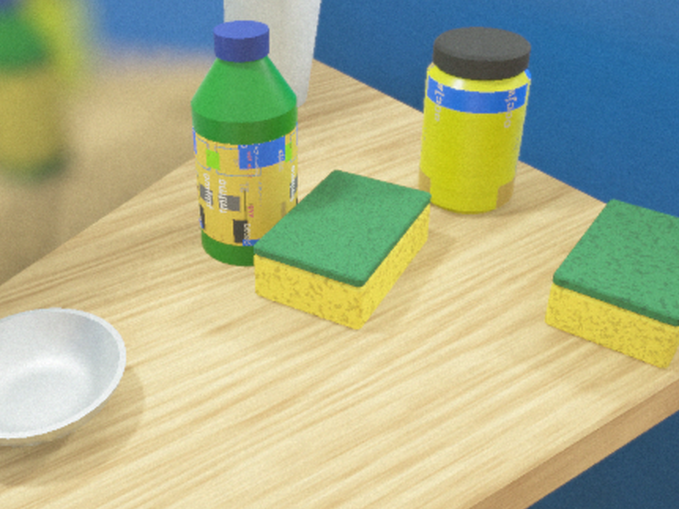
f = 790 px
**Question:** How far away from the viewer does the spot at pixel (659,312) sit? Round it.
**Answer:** 0.39 m

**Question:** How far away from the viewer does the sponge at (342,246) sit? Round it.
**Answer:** 0.43 m

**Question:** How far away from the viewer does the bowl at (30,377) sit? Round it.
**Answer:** 0.38 m

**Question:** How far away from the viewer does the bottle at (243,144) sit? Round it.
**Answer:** 0.42 m

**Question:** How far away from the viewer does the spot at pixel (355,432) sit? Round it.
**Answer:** 0.37 m

